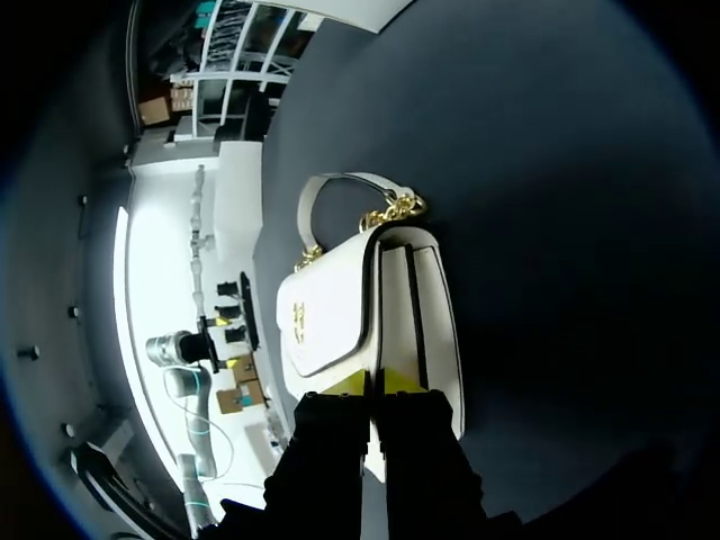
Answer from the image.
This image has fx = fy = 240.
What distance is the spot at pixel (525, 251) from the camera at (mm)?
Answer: It's about 90 mm away.
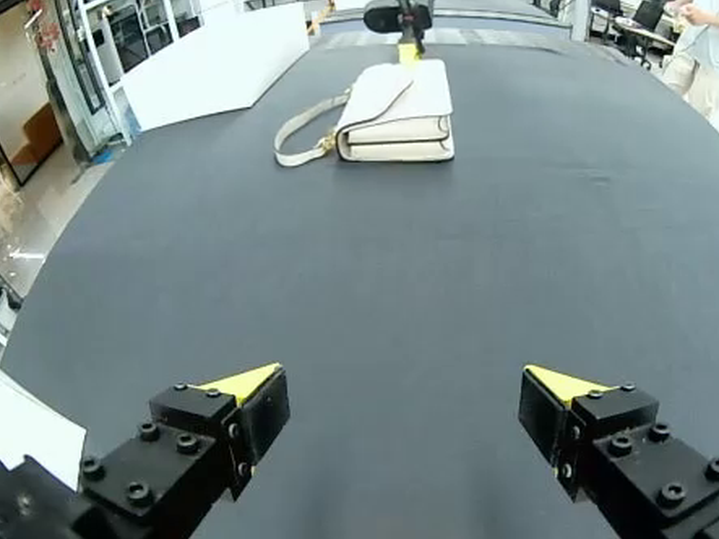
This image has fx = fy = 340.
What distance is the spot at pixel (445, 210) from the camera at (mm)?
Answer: It's about 336 mm away.
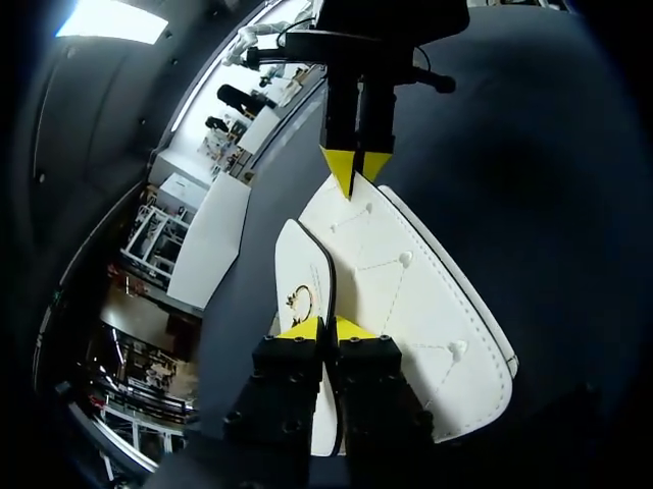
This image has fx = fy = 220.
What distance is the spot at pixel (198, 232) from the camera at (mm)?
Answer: It's about 471 mm away.
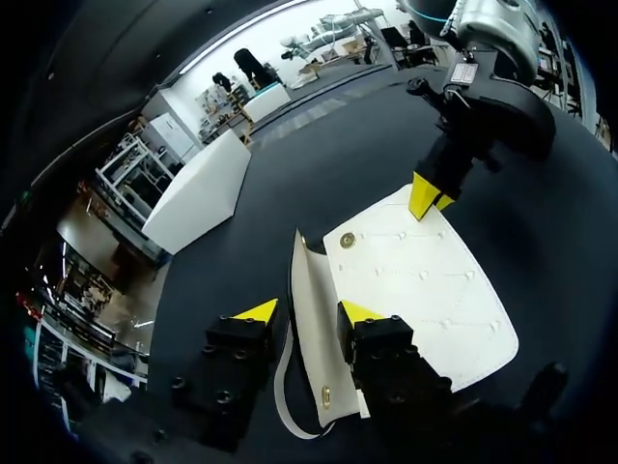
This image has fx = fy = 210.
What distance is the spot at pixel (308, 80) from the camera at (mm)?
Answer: It's about 1664 mm away.
